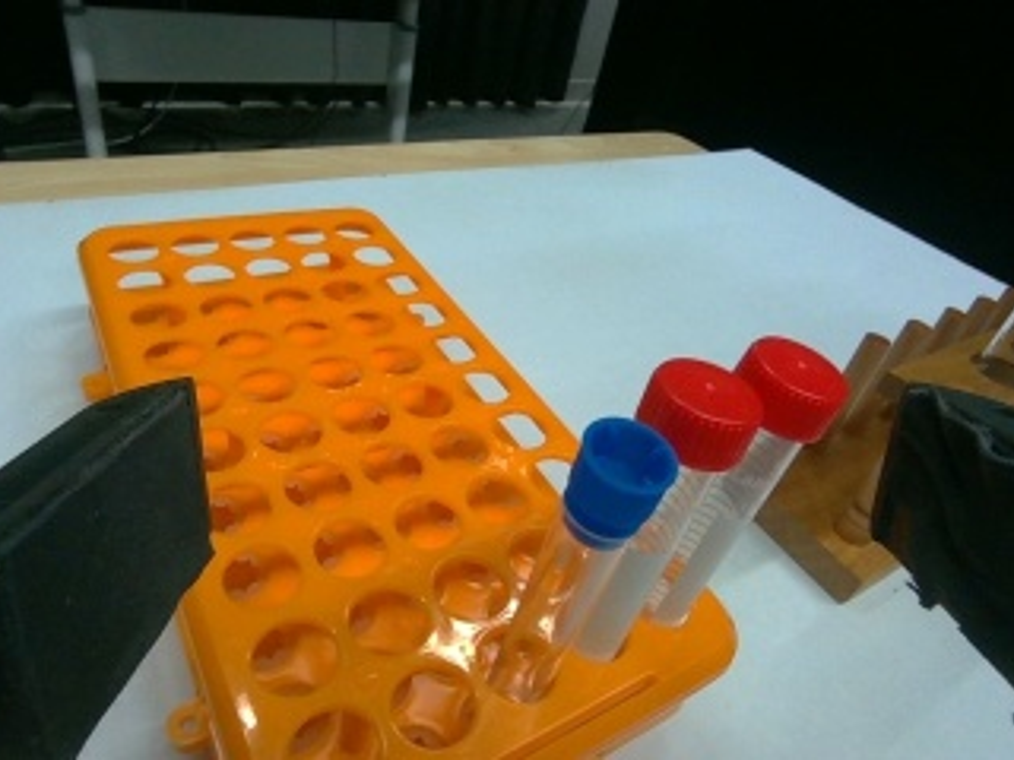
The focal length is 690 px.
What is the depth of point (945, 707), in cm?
22.4
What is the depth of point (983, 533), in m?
0.070
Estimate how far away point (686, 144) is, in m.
0.706
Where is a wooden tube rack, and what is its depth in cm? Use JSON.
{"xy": [812, 517], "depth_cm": 26.1}
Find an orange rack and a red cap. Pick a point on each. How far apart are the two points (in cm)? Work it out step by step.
Orange rack: pixel (388, 448), depth ≈ 20.5 cm
Red cap: pixel (695, 403), depth ≈ 11.8 cm
Offset across the image ≈ 6.5 cm
Depth offset = 20.5 - 11.8 = 8.7 cm
Distance = sqrt(offset across the image^2 + depth offset^2) = sqrt(6.5^2 + 8.7^2) = 10.9 cm
